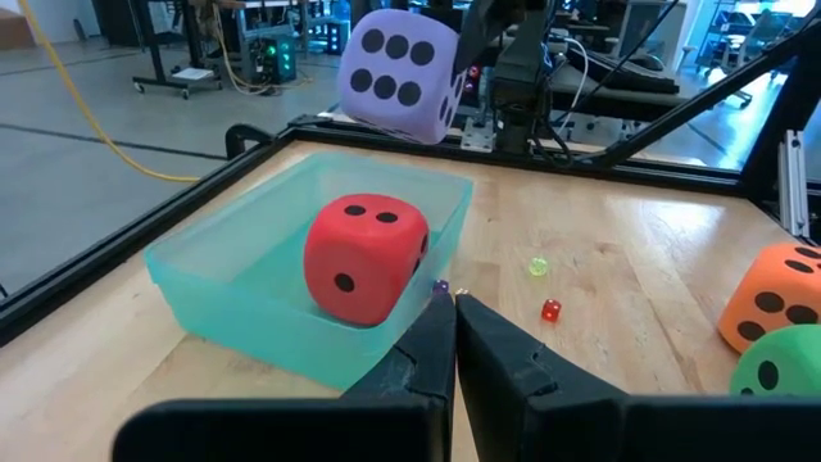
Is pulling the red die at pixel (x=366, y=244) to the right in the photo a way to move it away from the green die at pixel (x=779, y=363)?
No.
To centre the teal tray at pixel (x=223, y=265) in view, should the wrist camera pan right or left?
Left.
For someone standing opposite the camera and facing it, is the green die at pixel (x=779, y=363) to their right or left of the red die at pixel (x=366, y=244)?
Left.
